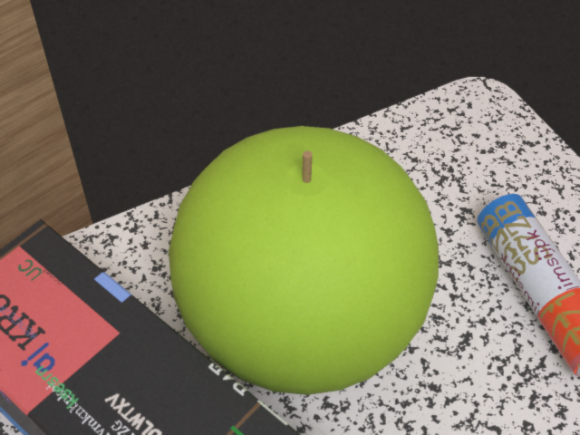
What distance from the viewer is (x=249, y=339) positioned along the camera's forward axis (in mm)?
233

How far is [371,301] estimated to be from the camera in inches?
9.04

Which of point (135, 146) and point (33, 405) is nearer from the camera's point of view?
point (33, 405)

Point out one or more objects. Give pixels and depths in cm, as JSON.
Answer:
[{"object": "battery", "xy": [536, 271], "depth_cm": 28.8}]

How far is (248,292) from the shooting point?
0.228 metres

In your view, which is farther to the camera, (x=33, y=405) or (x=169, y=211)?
(x=169, y=211)

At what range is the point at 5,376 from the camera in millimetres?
241

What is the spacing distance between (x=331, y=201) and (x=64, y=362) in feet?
0.288

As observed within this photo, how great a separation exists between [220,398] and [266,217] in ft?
0.170

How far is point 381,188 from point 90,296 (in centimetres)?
9.2

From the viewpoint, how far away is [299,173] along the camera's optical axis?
0.776 ft

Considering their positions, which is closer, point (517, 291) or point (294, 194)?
point (294, 194)

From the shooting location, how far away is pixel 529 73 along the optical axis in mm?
1357

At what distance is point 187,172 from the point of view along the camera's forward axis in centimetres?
122.7

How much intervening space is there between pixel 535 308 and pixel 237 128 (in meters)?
1.017

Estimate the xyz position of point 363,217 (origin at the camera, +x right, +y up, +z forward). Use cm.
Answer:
(2.0, 0.0, 23.1)

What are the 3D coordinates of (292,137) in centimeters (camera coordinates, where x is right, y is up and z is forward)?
(0.1, 2.3, 24.9)

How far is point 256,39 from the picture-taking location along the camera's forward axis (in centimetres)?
140.0
